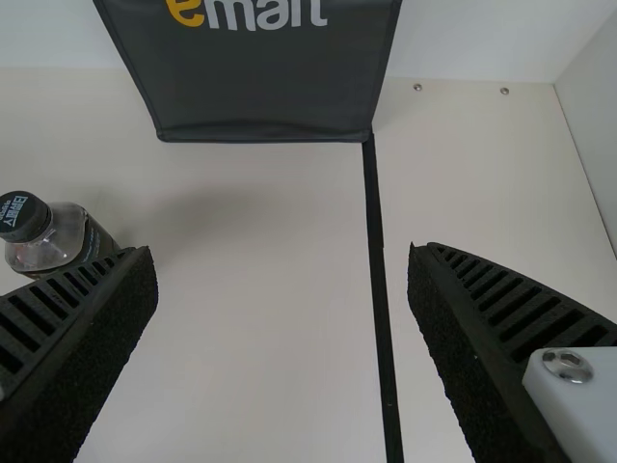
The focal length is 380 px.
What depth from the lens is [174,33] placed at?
1.216ft

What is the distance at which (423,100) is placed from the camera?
57.9 centimetres

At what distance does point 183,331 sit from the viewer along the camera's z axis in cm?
41.9

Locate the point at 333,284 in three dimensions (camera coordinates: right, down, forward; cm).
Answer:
(2.8, 6.3, 44.9)

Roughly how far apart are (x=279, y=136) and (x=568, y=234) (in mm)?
405

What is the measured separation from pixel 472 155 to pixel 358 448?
0.407m

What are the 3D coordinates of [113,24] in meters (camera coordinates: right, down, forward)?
(-0.194, -0.204, 0.370)

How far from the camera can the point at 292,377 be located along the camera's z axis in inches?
15.87

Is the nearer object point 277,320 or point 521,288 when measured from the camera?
point 521,288

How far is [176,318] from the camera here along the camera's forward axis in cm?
42.5

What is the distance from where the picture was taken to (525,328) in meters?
0.077

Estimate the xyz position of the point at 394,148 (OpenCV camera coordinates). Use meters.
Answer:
(0.121, -0.118, 0.538)

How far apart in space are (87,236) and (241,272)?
0.168 m

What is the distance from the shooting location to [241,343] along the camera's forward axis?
416mm

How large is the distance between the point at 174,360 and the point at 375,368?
218mm

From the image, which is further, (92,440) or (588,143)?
(588,143)

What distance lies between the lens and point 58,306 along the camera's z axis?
0.083 metres

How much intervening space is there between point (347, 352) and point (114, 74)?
533mm

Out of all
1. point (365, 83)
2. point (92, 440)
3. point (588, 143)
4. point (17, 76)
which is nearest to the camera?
point (92, 440)

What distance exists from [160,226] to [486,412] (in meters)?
0.461

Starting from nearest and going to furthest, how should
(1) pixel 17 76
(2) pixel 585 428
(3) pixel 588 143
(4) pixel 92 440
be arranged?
(2) pixel 585 428
(4) pixel 92 440
(3) pixel 588 143
(1) pixel 17 76

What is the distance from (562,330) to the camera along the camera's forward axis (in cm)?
7.6

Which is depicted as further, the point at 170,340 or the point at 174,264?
the point at 174,264
